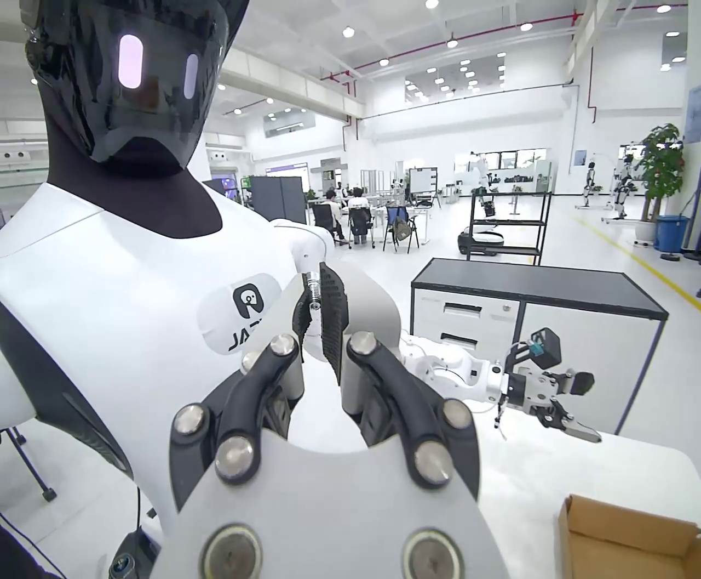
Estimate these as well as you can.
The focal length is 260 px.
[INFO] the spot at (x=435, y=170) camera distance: 647.8cm
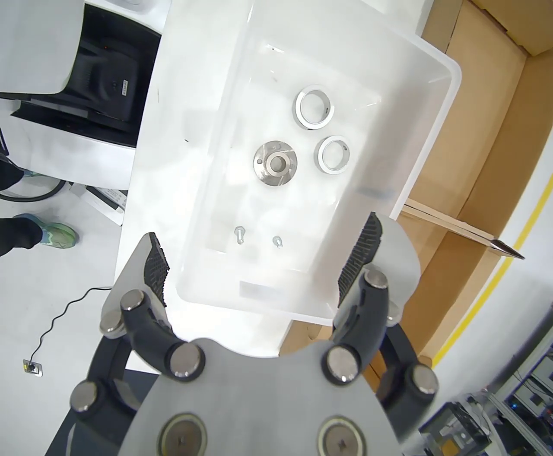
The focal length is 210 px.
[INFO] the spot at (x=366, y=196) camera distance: 25.4cm
